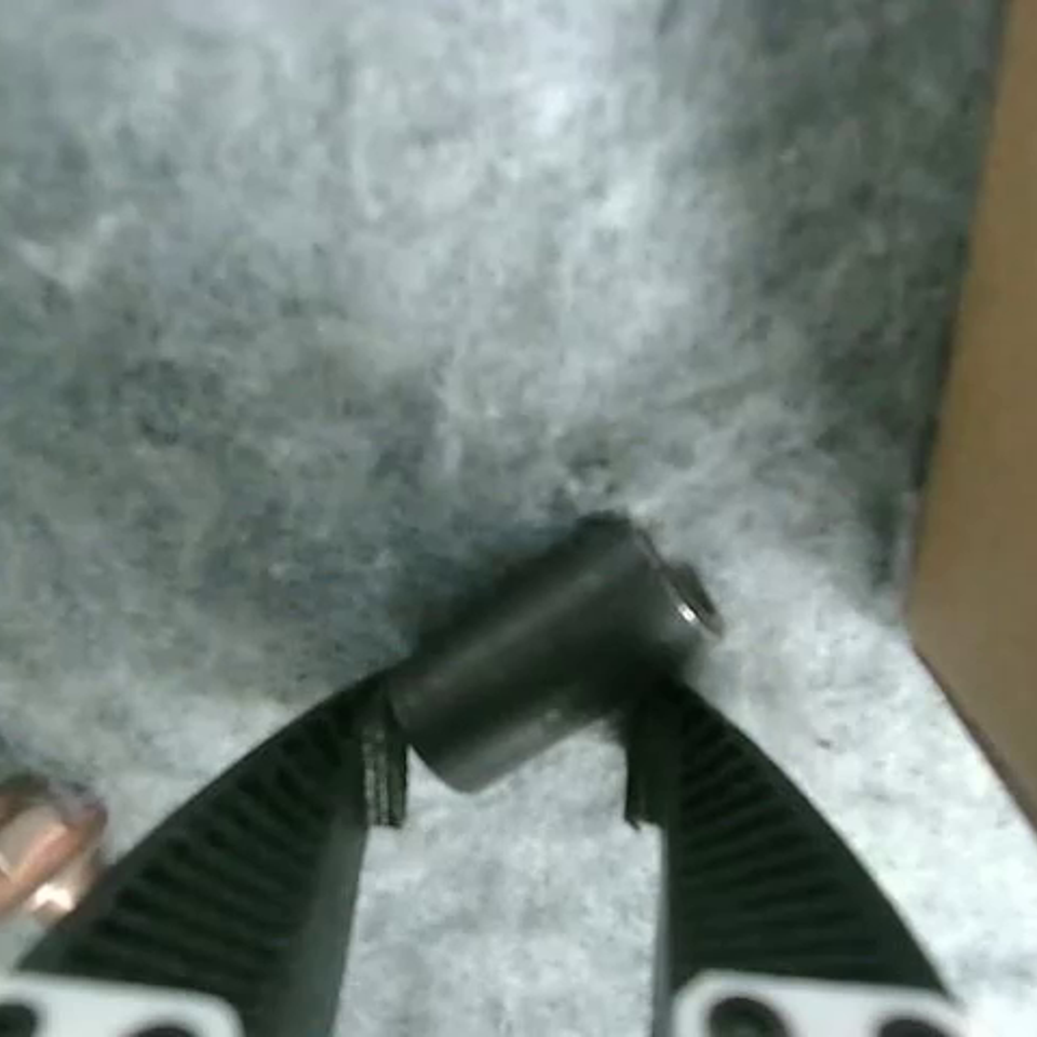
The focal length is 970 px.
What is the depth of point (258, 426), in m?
0.116
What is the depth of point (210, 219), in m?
0.108
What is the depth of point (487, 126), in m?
0.105
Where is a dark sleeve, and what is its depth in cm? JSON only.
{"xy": [545, 651], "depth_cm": 11.7}
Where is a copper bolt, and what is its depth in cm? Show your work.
Pixel: (27, 847)
Endpoints: (25, 776), (25, 917)
Apparent size = 917 − 776 = 141 px
True size ≈ 1.9 cm
Depth = focal length × true size ÷ apparent size = 970 × 1.9 ÷ 141 = 13.1 cm
